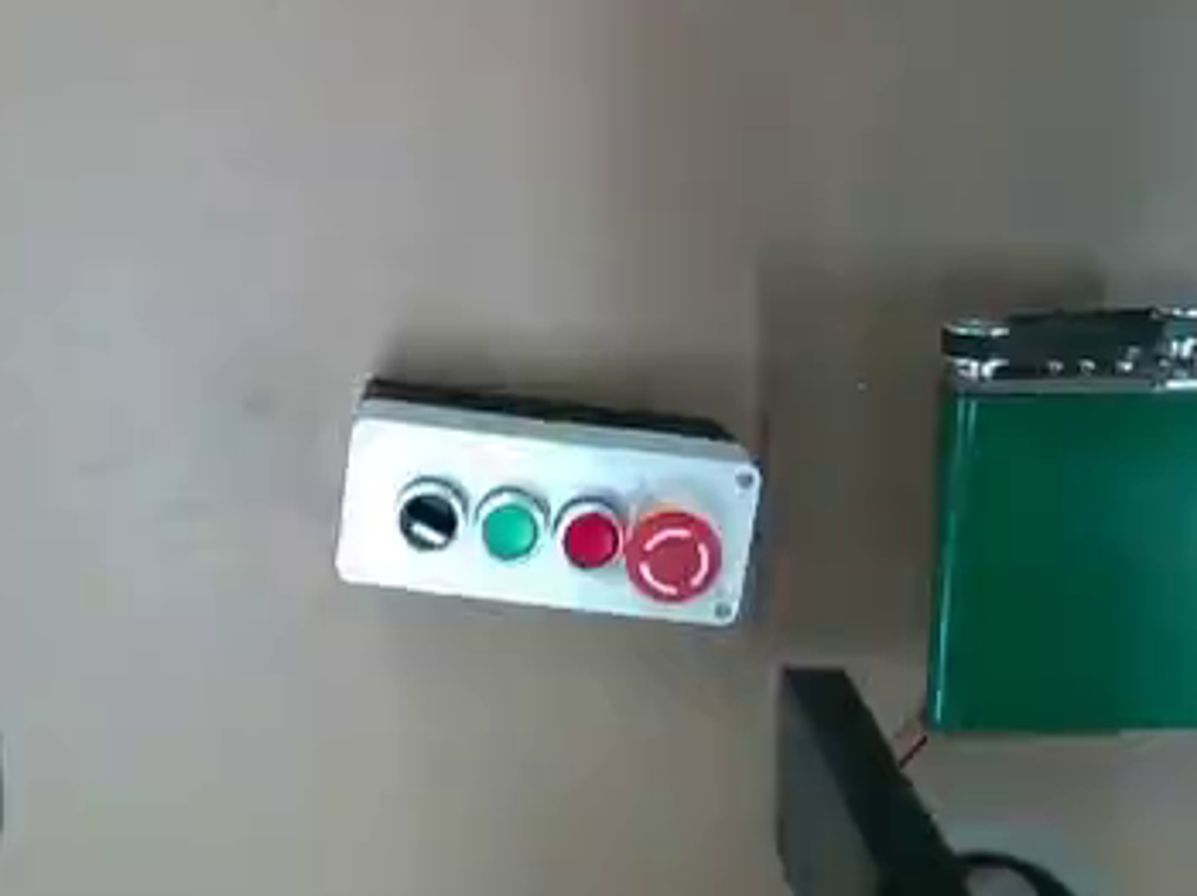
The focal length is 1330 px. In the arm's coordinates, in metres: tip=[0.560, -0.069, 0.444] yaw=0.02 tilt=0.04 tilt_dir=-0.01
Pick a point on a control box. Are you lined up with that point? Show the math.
Control box: at (545, 514)
Where the gripper would land: (429, 244)
Error right in the picture ≈ 0.048 m
Error up in the picture ≈ -0.103 m
Picture right, in the arm's axes = (cos(yaw), sin(yaw)) = (cos(0.02), sin(0.02)) = (1.000, 0.020)
Picture up, in the arm's axes = (-sin(yaw), cos(yaw)) = (-0.020, 1.000)
Move = error right × picture right + error up × picture up = 0.048 × (1.000, 0.020) + (-0.103) × (-0.020, 1.000) = (0.050, -0.102) m
Goal = tip + move = (0.560, -0.069) + (0.050, -0.102) = (0.610, -0.171) m
Length of the move = √(0.050² + (-0.102)²) = 0.114 m
Lined up (within 0.02 m)? 0.114 ≥ 0.02, so no
